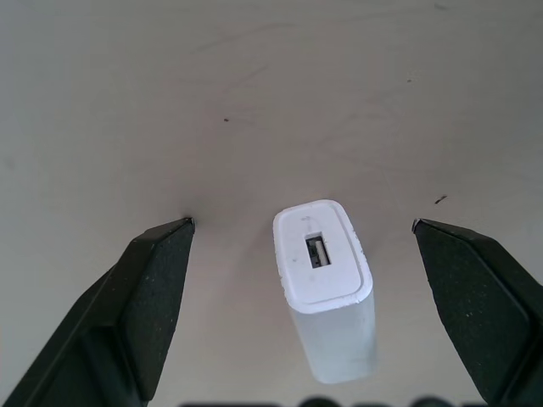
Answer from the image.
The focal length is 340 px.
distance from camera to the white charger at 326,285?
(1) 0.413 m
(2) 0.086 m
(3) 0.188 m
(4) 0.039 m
(2) 0.086 m
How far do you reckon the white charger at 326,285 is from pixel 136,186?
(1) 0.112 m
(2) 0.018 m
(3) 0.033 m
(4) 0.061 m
(4) 0.061 m
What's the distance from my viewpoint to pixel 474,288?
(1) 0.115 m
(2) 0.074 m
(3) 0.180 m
(2) 0.074 m
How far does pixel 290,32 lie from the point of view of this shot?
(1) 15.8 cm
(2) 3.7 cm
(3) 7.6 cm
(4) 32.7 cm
(3) 7.6 cm
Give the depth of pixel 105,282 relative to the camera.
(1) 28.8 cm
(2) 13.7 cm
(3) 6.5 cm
(3) 6.5 cm
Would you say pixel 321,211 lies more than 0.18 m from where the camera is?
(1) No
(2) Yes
(1) No
